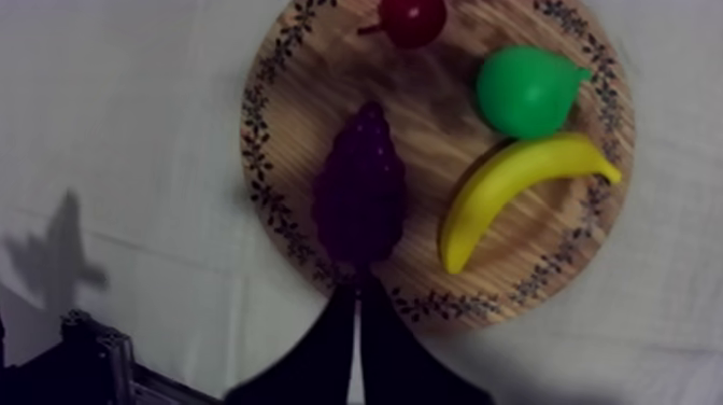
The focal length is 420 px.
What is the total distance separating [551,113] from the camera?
0.243m

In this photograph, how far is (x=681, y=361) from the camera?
0.972 feet

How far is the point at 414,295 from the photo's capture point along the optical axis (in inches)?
12.50

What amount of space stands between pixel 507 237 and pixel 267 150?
0.646 feet

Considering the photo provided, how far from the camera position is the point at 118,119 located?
1.145 feet

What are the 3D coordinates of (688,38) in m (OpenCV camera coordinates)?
(0.265, -0.139, 0.258)

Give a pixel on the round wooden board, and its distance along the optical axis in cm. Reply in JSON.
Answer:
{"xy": [291, 96], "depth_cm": 31.5}

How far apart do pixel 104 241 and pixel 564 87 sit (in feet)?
1.424

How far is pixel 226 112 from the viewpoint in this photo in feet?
1.089

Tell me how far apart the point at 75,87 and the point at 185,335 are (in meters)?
0.288

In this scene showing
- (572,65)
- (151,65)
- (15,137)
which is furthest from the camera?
(15,137)

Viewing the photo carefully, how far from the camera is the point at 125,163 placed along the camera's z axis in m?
0.353

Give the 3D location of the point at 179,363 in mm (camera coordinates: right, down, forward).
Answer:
(-197, 162, 372)

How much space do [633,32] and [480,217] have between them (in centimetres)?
19.9

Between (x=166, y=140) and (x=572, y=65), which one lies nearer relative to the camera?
(x=572, y=65)

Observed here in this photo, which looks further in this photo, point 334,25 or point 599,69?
point 334,25

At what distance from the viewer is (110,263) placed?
37.1 cm

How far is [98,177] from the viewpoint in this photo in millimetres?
361
